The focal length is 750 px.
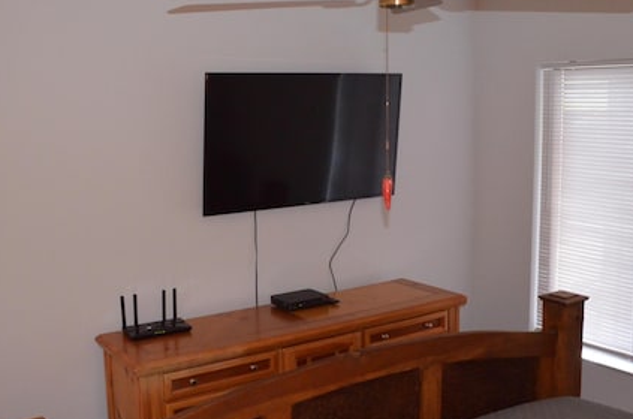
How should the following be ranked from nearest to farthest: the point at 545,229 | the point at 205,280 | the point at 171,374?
the point at 171,374
the point at 205,280
the point at 545,229

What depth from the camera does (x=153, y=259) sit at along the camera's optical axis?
3.41 m

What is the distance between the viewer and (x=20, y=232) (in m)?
3.07

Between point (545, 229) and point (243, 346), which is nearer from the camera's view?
point (243, 346)

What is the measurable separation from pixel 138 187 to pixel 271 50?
937 mm

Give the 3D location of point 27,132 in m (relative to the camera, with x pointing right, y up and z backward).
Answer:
(-1.16, 0.31, -3.04)

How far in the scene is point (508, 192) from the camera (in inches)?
172

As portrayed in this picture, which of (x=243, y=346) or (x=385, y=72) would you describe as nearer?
(x=243, y=346)

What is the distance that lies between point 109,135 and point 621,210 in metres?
2.53

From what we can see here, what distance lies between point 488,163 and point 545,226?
0.50m

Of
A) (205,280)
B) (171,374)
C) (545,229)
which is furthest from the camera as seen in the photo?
(545,229)

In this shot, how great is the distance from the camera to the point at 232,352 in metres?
3.09

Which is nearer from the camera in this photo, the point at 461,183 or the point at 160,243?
the point at 160,243

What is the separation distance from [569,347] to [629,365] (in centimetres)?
129

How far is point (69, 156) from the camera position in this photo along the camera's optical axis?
314 centimetres

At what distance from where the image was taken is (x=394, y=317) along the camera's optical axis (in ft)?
11.7

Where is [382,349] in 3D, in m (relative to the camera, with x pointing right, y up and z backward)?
(0.21, -0.45, -2.45)

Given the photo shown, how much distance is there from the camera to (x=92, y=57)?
316cm

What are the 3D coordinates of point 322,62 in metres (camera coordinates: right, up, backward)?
(0.03, 0.75, -3.83)

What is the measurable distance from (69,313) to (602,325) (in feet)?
8.83

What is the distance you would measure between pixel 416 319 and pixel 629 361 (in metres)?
1.18

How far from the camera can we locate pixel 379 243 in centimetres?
417

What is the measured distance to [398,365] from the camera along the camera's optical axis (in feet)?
8.13
